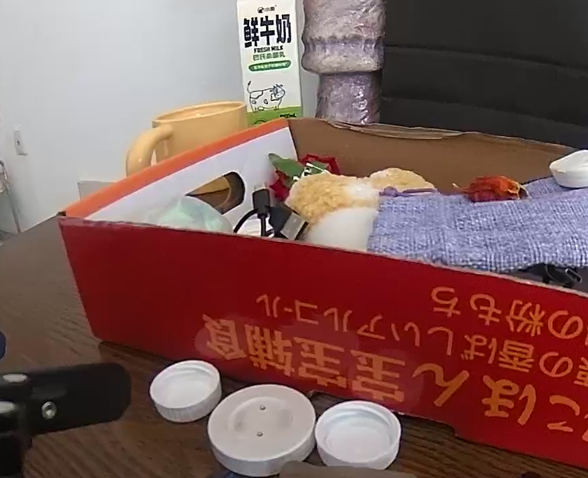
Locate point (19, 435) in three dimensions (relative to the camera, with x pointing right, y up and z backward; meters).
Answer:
(-0.061, -0.037, -0.089)

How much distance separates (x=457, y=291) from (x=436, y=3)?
485 mm

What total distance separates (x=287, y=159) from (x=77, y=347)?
0.200m

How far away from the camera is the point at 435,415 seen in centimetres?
16.2

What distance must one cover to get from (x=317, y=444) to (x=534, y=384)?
7.7cm

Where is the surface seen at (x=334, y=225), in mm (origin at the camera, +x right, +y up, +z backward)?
(19, 6, -236)

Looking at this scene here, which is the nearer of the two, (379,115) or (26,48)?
(379,115)

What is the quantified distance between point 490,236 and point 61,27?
1.333 metres

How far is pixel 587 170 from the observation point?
0.615ft

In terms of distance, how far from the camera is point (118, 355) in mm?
237

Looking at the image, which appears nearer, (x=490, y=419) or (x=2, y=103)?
(x=490, y=419)

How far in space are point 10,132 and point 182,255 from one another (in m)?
1.678

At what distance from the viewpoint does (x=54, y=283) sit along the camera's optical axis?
0.335 metres

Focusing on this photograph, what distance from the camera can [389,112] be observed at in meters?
0.595

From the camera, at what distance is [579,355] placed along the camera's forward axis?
12.5cm

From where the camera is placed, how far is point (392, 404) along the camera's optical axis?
17.0 centimetres

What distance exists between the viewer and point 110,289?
0.730 ft

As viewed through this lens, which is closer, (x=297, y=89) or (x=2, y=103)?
(x=297, y=89)

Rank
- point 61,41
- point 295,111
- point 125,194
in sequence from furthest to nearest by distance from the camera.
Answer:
point 61,41 → point 295,111 → point 125,194

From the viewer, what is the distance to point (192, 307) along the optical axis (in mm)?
199

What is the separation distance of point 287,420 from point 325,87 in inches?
21.37

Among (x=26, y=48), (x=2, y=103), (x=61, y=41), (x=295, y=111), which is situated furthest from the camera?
(x=2, y=103)

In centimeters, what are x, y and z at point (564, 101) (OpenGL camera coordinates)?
(27.0, 16.0, -45.6)
